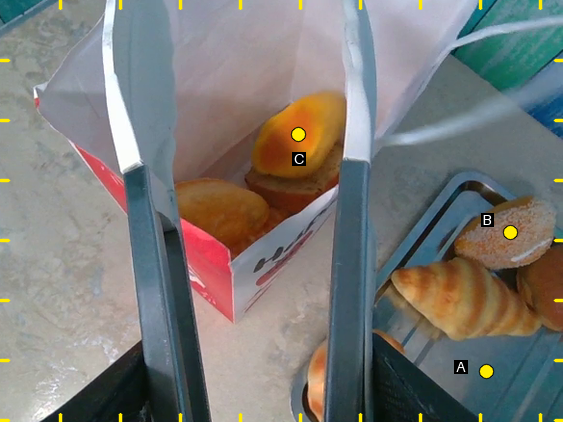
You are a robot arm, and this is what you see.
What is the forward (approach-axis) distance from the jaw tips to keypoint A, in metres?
Along the gripper's pointing direction, keypoint A lies ahead of the fingertips by 0.203 m.
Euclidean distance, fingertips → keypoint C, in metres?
Keypoint C sits 0.239 m from the gripper's fingertips.
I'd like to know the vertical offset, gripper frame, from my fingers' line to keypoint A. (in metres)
The up/down offset of keypoint A from the tool axis, in the tool frame, is 0.239 m down.
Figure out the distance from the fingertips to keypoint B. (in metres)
The straight-line distance between the gripper tips and keypoint B is 0.377 m.
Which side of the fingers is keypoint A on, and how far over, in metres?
The horizontal offset in the image from the tool tip to keypoint A is 0.234 m to the right.
